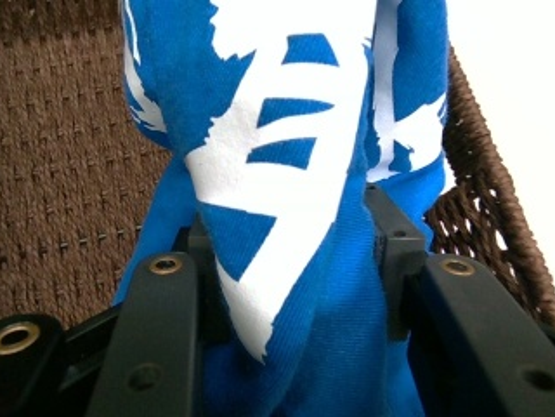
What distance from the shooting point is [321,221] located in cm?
7.0

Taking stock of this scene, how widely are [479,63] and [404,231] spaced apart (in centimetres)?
28.5

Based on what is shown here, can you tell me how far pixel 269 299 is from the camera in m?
0.070

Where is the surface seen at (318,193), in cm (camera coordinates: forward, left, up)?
(6.9, -0.7, 0.3)

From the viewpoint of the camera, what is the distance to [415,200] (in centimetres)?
11.6

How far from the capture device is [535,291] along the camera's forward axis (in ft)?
0.455

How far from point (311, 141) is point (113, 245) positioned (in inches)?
7.76

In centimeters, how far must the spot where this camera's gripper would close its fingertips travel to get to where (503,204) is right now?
8.7

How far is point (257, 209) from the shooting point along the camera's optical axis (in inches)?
2.77

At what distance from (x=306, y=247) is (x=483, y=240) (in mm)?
122

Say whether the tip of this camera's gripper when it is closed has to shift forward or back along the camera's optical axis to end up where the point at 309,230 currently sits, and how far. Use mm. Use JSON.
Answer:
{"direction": "back", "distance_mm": 43}

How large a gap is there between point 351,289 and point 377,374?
1.8cm

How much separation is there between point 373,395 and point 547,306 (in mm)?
91

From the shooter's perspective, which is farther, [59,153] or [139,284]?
[59,153]

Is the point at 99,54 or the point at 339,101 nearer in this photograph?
the point at 339,101

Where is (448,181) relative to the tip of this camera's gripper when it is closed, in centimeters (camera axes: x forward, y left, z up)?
(6.0, -7.1, 1.9)

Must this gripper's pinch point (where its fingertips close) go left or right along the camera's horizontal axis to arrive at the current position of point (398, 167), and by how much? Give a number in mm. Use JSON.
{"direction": "right", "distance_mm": 27}

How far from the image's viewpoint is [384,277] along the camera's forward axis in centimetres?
8.2

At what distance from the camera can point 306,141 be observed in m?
0.069

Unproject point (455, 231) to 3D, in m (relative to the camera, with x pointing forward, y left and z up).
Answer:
(0.177, -0.083, -0.011)

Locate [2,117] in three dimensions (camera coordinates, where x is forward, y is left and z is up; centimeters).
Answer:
(24.0, 18.2, 6.0)

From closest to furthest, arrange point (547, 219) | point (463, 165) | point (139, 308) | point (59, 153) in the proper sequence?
1. point (139, 308)
2. point (463, 165)
3. point (59, 153)
4. point (547, 219)

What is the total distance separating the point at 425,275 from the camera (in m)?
0.075

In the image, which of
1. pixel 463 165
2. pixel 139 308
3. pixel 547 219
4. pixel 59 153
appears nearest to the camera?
pixel 139 308

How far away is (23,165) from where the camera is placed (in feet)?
0.767

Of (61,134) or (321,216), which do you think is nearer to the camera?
(321,216)

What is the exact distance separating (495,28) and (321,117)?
12.98 inches
